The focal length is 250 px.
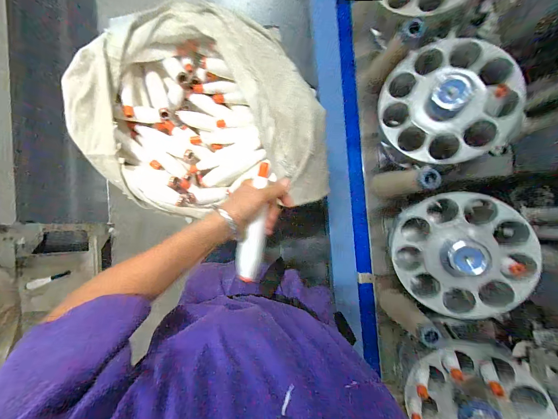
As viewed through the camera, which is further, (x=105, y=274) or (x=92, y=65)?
(x=92, y=65)

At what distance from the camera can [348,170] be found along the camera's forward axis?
3.578ft

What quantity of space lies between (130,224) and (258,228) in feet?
4.355

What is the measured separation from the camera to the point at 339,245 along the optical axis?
1131 mm

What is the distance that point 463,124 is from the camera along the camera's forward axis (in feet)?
1.562

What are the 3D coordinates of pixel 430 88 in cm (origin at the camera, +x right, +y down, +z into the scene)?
(29.6, -23.6, 48.6)

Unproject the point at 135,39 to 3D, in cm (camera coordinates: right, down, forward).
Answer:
(-30.0, -35.5, 52.2)

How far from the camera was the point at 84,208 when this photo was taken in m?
1.376

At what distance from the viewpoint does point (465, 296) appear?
1.621 feet

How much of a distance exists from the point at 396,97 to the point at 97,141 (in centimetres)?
66.0

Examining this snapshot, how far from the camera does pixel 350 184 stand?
107.9 centimetres

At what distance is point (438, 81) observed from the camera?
0.475 meters

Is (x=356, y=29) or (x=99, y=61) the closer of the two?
(x=99, y=61)

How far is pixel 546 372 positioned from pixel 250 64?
0.948m

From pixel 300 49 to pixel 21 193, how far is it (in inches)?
65.04

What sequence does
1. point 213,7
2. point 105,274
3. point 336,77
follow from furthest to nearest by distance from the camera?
point 336,77, point 213,7, point 105,274

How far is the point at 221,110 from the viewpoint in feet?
2.070

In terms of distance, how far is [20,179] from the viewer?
1.344 metres

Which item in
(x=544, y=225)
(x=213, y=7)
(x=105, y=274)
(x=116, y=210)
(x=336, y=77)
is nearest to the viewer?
(x=105, y=274)

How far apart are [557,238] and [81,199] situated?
188.5cm

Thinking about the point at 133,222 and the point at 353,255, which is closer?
the point at 353,255

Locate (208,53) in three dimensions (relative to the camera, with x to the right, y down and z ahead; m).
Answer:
(-0.169, -0.373, 0.598)
